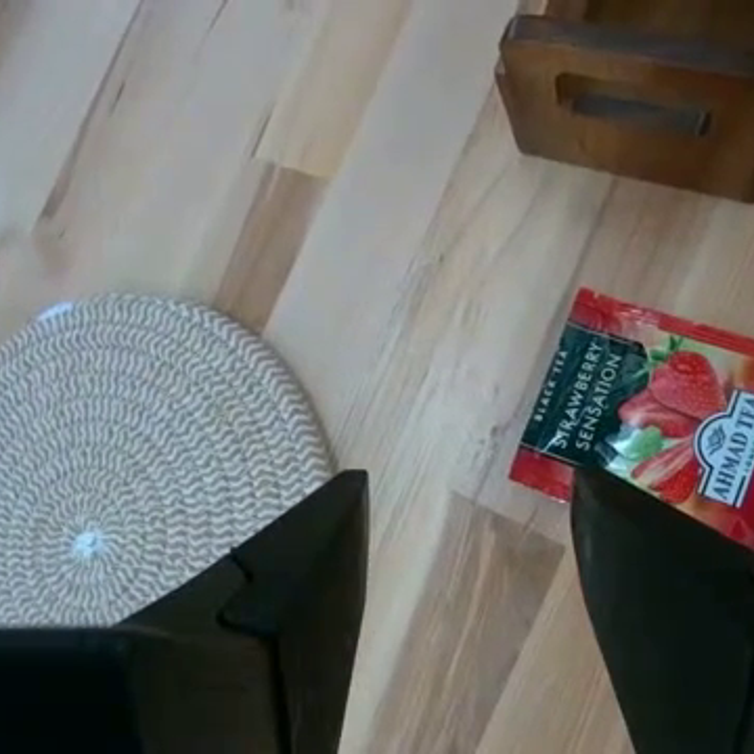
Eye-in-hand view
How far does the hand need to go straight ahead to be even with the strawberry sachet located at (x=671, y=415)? 3.6 in ahead.
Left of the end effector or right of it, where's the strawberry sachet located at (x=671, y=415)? I'd say right.
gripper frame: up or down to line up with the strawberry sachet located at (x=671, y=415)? Move down.
